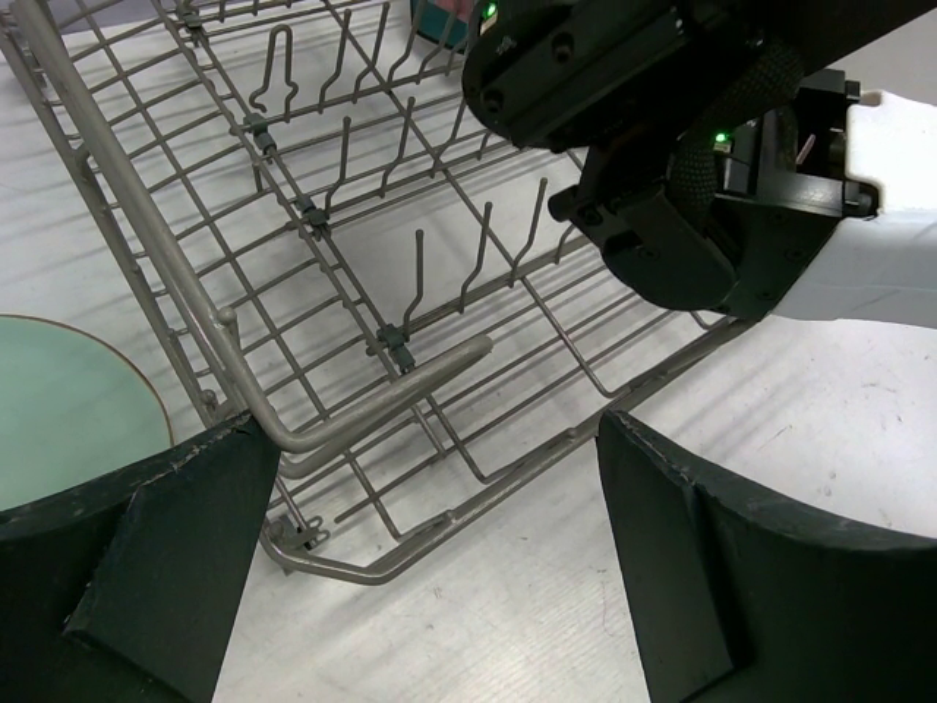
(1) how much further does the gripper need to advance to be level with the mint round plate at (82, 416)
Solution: 10.4 centimeters
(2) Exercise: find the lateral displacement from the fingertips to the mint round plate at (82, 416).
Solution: left: 21.9 centimeters
